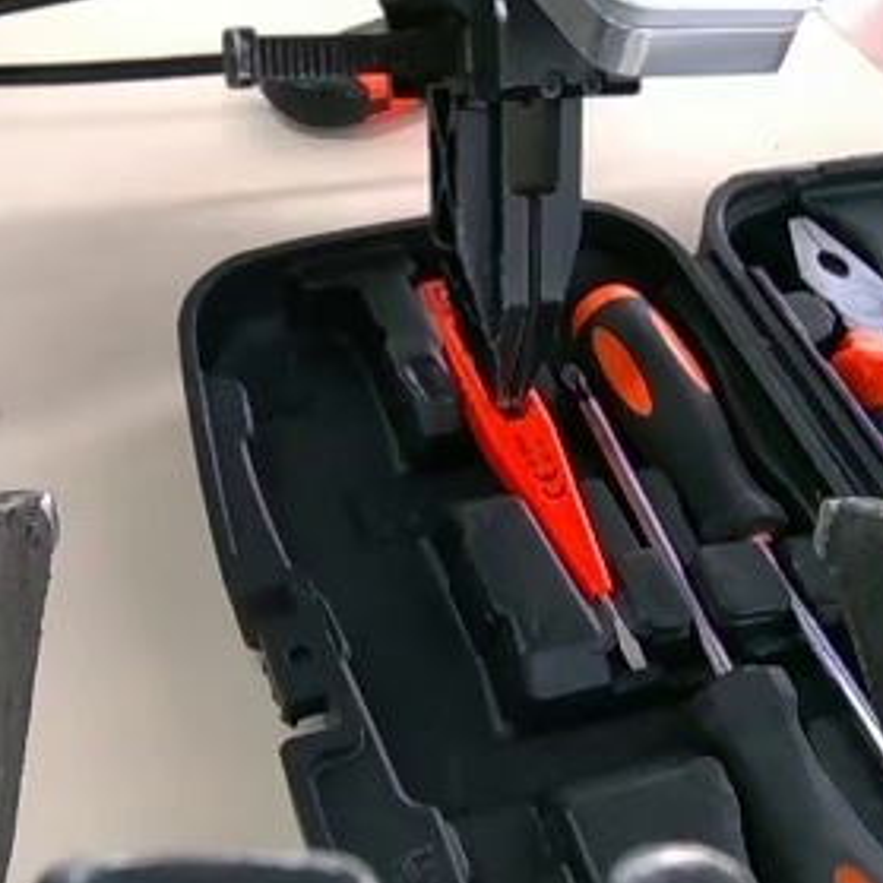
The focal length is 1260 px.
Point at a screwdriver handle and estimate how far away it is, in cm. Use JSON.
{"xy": [666, 409], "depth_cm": 29.8}
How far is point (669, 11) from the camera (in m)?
0.187
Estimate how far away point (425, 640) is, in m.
0.273
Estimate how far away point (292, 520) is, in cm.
28.8
